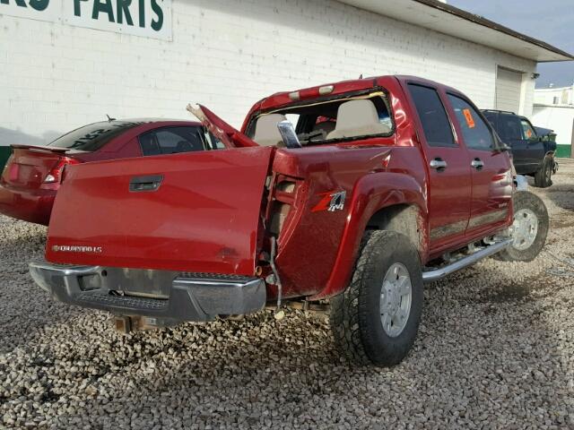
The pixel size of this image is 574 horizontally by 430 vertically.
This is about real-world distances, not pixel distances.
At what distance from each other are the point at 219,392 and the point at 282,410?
1.37 feet

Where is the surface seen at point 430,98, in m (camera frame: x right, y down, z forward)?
(1.22, -0.99, 4.27)

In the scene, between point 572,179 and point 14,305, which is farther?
point 572,179

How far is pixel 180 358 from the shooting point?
3.40m

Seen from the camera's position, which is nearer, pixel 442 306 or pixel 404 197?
pixel 404 197

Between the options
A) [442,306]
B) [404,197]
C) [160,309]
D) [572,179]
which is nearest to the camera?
[160,309]

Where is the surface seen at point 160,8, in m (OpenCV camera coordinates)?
(-2.74, -4.47, 10.91)

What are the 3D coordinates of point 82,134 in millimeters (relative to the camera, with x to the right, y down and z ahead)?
(-2702, -1058, 6656)

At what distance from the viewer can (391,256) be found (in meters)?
3.13

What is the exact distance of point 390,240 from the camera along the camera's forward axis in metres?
3.16

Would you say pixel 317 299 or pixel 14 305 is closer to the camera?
pixel 317 299

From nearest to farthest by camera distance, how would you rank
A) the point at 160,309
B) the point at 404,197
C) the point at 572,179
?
the point at 160,309 < the point at 404,197 < the point at 572,179

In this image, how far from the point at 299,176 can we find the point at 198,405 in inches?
55.1

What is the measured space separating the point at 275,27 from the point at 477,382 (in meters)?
11.8

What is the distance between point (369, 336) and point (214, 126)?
5.08 ft

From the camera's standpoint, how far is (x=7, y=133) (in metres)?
9.20

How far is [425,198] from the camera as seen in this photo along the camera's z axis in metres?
3.69

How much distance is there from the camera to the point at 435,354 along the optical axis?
344cm

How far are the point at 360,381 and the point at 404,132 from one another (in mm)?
1832

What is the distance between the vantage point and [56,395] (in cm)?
295

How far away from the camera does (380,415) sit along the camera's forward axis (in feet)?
8.87

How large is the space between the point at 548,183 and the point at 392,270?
559 inches

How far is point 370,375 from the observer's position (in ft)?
10.3
